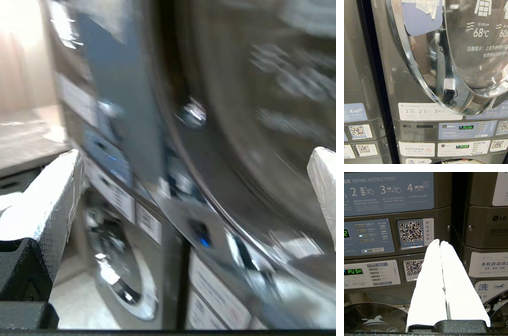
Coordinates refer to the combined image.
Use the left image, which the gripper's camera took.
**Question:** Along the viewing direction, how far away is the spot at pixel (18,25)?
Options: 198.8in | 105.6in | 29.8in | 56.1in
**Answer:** 56.1in

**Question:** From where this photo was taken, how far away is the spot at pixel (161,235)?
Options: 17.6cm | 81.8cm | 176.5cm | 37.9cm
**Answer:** 81.8cm

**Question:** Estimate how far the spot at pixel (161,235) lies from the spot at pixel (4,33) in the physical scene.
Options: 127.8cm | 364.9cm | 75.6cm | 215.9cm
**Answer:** 127.8cm

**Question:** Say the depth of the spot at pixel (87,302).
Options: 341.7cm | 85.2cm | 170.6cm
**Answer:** 170.6cm

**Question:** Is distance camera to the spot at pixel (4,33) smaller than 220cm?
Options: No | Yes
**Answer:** Yes

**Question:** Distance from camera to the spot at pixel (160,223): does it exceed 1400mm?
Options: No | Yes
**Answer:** No

